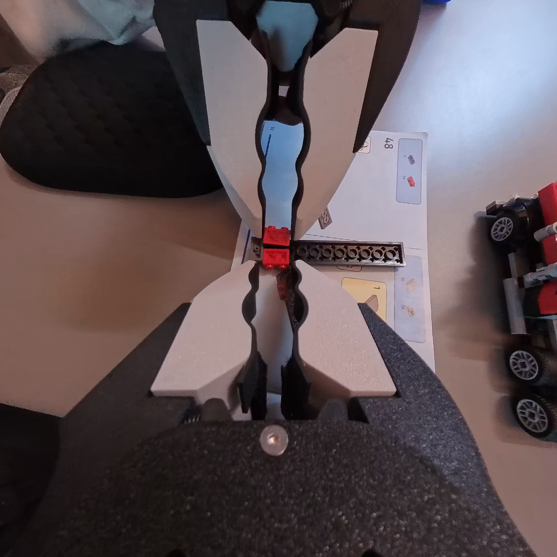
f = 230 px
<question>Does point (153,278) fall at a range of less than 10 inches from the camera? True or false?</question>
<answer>true</answer>
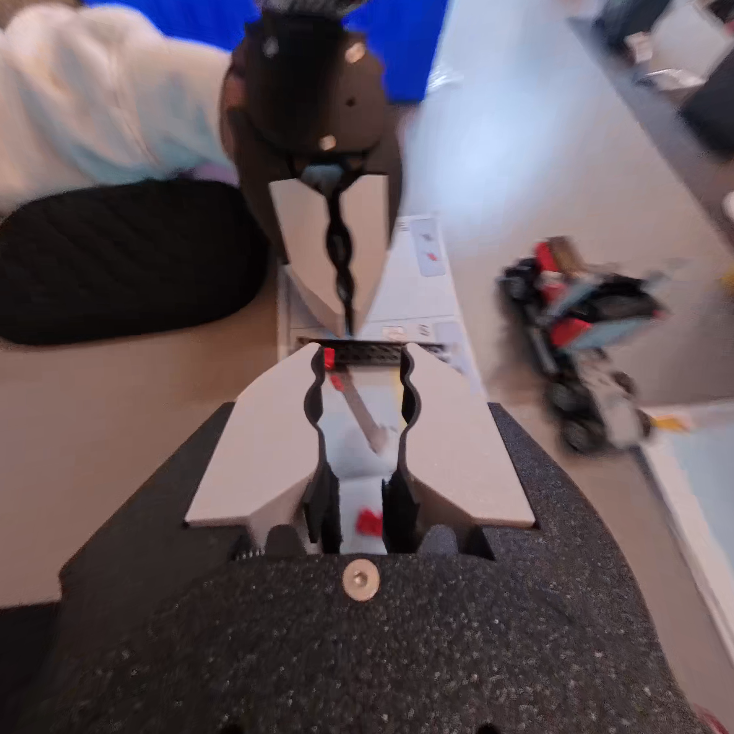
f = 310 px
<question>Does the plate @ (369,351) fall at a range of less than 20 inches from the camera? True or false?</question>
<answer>true</answer>
